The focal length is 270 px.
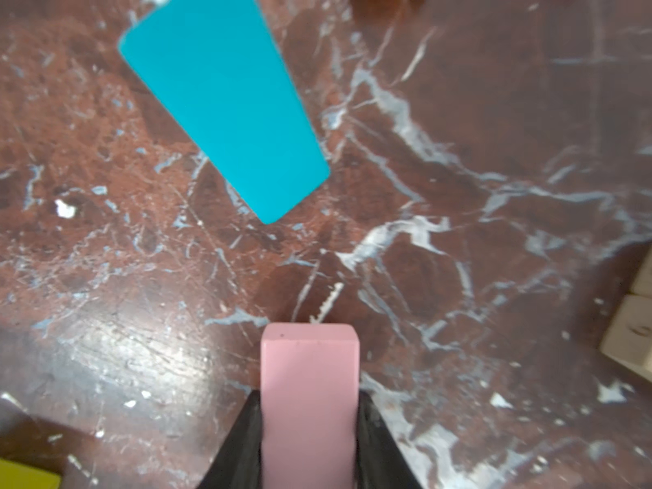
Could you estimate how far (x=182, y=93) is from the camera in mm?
61

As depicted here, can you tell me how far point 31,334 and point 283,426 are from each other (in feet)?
0.29

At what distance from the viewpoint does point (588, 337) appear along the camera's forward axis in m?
0.12

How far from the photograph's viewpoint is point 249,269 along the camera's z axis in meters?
0.10

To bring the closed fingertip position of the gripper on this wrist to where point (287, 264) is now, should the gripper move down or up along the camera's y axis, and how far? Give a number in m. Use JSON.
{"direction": "up", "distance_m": 0.044}

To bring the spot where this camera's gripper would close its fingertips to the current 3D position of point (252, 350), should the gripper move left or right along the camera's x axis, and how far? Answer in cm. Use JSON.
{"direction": "left", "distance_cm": 1.8}

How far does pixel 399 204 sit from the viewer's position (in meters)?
0.10

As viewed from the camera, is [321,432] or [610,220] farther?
[610,220]

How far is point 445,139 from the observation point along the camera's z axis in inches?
4.12

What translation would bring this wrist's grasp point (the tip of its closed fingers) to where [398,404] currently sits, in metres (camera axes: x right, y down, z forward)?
(0.036, 0.006, 0.015)

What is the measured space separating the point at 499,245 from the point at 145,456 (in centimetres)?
14.9

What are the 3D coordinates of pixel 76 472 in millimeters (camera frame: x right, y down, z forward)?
(-87, 74, 89)

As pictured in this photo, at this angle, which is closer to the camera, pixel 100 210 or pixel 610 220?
pixel 100 210

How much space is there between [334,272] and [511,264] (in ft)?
0.23

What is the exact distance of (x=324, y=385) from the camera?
8.2 centimetres

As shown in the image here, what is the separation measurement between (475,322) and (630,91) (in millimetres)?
102

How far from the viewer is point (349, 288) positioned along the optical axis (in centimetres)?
10.2

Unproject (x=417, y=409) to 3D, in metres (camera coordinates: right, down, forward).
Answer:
(0.035, 0.060, 0.110)

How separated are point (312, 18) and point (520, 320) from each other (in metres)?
0.13

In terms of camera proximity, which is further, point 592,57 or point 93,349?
point 592,57

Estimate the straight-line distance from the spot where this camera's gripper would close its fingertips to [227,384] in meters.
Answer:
0.03

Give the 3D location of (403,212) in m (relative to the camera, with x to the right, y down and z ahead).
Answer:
(0.028, -0.011, 0.104)

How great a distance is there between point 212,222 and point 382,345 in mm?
75

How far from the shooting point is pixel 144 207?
0.09 metres

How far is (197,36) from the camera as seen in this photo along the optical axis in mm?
57
